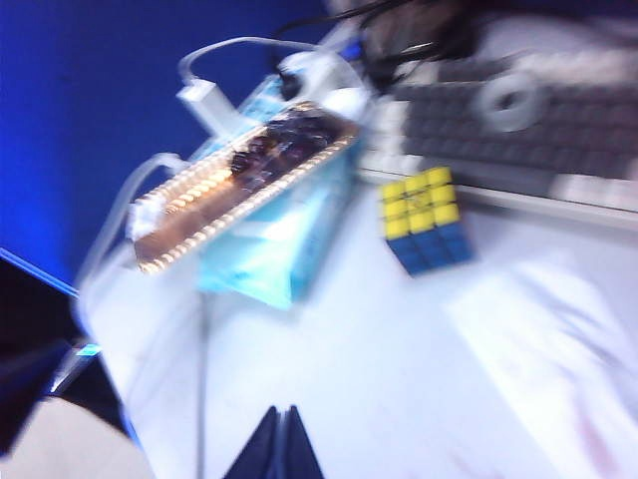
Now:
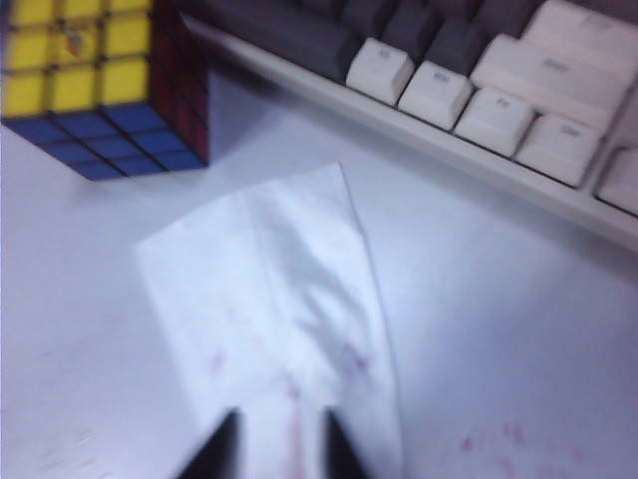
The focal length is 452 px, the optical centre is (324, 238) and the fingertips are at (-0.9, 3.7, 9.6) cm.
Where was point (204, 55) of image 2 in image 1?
[465, 202]
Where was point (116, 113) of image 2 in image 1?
[442, 229]
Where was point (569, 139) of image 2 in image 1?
out of view
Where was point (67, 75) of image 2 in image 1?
[414, 216]
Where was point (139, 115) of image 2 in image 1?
[452, 229]
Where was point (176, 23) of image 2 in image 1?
[455, 187]
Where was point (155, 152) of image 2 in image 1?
[452, 251]
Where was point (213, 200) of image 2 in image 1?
[490, 277]
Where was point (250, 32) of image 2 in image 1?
[493, 183]
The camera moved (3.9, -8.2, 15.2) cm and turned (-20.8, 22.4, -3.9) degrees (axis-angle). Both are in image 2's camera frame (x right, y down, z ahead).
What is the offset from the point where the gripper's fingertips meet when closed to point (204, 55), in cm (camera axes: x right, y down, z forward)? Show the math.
Match in image 1: (465, 202)
Lens distortion: small
Without the rotation = (465, 202) rotated by (20.8, -22.4, 3.9) degrees = (295, 32)
Parallax in x = 295 - 204 = 91 px
Pixels from centre = 295 - 324 = -29 px
Depth = (focal length * move right - pixels from centre * move ahead) / parallax = (452 * 3.9 - (-29) * 15.2) / 91 = (1762.8 - (-440.8)) / 91 = 2203.6 / 91 = 24.2 cm
Right of the camera = (x - centre x) * depth / focal length = (204 - 324) * 24.2 / 452 = -6.4 cm
Down from the camera = (y - centre y) * depth / focal length = (55 - 238) * 24.2 / 452 = -9.8 cm
From the fingertips = (right, down, depth) - fingertips = (-6.4, -9.8, 24.2) - (-0.9, 3.7, 9.6) = (-5.5, -13.5, 14.6) cm
Is that point where the fingertips would close? no
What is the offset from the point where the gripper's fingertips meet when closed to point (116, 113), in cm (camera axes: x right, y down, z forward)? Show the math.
Match in image 1: (442, 229)
Lens distortion: small
Without the rotation = (442, 229) rotated by (20.8, -22.4, 3.9) degrees = (269, 59)
Parallax in x = 269 - 116 = 153 px
Pixels from centre = 269 - 324 = -55 px
Depth = (focal length * move right - pixels from centre * move ahead) / parallax = (452 * 3.9 - (-55) * 15.2) / 153 = (1762.8 - (-836)) / 153 = 2598.8 / 153 = 17.0 cm
Right of the camera = (x - centre x) * depth / focal length = (116 - 324) * 17.0 / 452 = -7.8 cm
Down from the camera = (y - centre y) * depth / focal length = (113 - 238) * 17.0 / 452 = -4.7 cm
From the fingertips = (right, down, depth) - fingertips = (-7.8, -4.7, 17.0) - (-0.9, 3.7, 9.6) = (-6.9, -8.4, 7.4) cm
Is that point where the fingertips would close? no
